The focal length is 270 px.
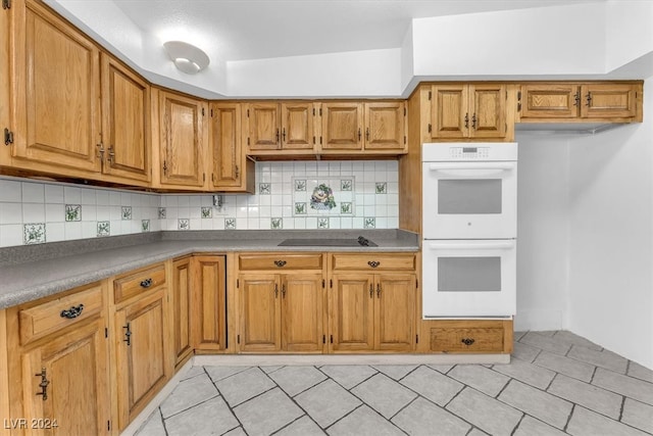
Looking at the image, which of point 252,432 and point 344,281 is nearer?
point 252,432

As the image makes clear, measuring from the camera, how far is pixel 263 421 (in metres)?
1.50

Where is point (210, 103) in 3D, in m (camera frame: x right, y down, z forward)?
(-0.96, -0.95, 2.26)

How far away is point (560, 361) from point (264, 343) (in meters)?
2.20

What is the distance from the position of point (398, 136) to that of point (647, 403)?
2.27m

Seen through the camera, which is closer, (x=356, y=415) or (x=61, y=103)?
(x=61, y=103)

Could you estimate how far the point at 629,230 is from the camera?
6.65 feet

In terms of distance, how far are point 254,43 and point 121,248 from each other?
1.79 m

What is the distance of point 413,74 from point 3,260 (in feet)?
8.33

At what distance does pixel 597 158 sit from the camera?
2.24m

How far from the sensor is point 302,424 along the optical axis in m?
1.48

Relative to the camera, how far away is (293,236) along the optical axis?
2602mm

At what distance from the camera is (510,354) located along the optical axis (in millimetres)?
2094

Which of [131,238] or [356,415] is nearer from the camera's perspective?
[356,415]

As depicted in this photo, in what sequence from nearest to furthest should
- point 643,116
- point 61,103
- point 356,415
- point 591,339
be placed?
point 61,103, point 356,415, point 643,116, point 591,339

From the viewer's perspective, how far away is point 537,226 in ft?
8.27

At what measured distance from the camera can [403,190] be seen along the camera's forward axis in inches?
96.3

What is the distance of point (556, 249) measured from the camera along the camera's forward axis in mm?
2525

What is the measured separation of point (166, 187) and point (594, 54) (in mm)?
3152

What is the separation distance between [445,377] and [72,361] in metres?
2.06

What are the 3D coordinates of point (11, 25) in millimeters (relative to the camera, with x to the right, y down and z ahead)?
(-1263, -774, 1096)

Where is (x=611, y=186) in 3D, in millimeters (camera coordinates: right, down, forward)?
(2234, -248, 2139)

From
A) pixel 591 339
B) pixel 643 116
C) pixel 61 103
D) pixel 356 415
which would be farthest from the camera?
pixel 591 339
